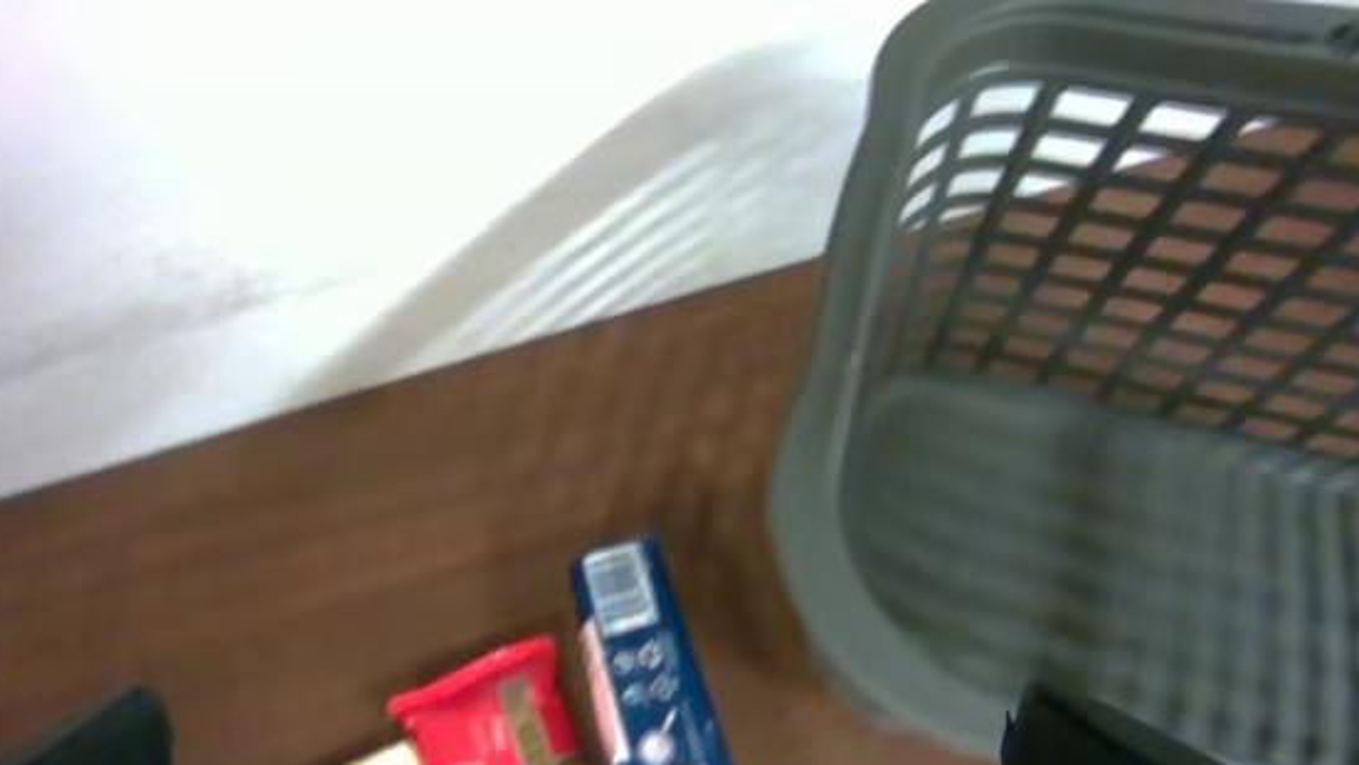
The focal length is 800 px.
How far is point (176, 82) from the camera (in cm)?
35.3
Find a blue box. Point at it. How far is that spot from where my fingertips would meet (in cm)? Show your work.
Where the fingertips would meet: at (607, 729), depth ≈ 9.5 cm
Blue box: at (659, 729), depth ≈ 40.2 cm
Ahead = object depth - fingertip depth = 40.2 - 9.5 = 30.7 cm
Right of the fingertips ≈ 2.3 cm
Down from the fingertips ≈ 10.9 cm
Straight-line distance = √(ahead² + right² + down²) = √(30.7² + 2.3² + 10.9²) = 32.7 cm
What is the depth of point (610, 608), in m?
0.429
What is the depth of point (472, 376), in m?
0.587
